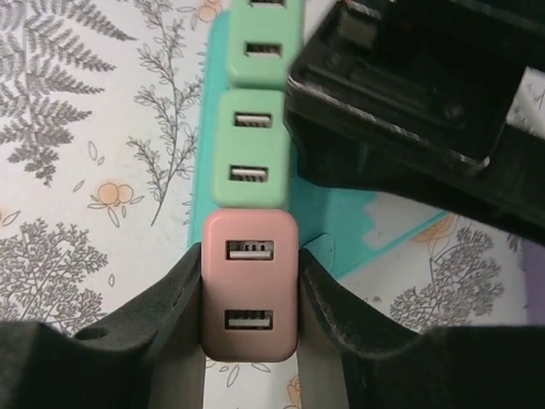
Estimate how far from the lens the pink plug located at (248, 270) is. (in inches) 4.6 in.
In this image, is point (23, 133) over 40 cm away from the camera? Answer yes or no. No.
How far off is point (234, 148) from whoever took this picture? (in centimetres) 13.3 cm.
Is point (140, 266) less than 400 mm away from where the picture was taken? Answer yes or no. Yes.
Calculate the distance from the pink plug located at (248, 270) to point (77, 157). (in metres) 0.130 m.
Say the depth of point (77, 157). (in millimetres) 204 mm.
